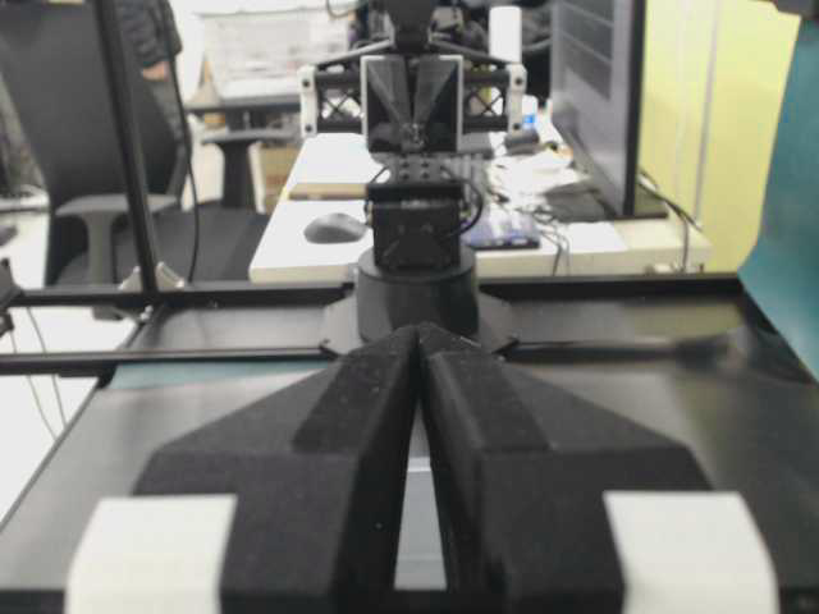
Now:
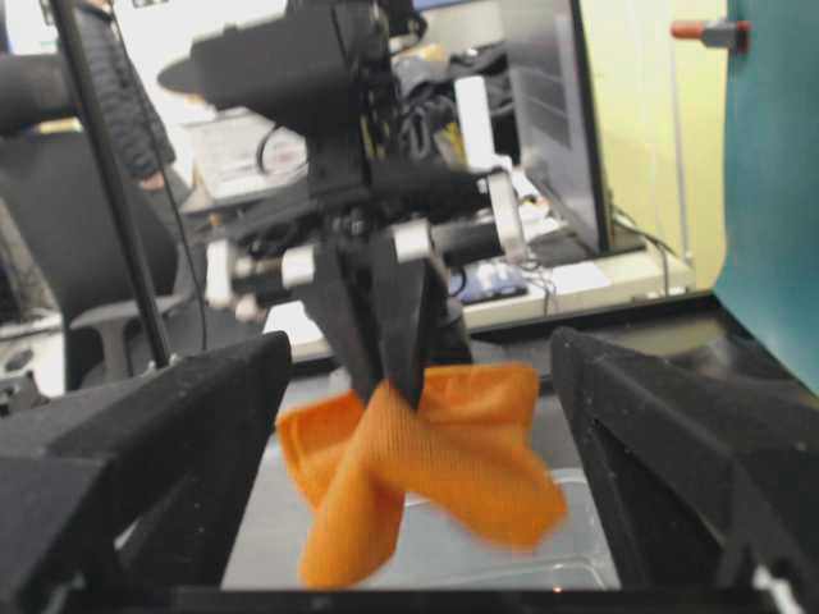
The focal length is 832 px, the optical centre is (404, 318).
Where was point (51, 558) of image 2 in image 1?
on the gripper
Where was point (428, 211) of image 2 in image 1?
moved
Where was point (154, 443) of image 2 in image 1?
on the gripper
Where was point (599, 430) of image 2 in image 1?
on the gripper
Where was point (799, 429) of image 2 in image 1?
on the gripper
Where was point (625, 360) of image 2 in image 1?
on the gripper
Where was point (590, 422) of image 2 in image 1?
on the gripper
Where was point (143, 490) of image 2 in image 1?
on the gripper
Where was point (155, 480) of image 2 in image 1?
on the gripper
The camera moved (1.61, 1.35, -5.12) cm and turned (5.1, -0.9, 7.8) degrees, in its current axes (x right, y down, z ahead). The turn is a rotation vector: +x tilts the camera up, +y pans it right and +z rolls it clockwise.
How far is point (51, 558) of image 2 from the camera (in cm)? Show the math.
Match in image 1: it moves with the camera, so can't triangulate
Depth by eye ~ 7.8 cm
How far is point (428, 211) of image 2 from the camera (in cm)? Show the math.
Match in image 1: it moved, so can't triangulate
Depth by eye ~ 34.9 cm
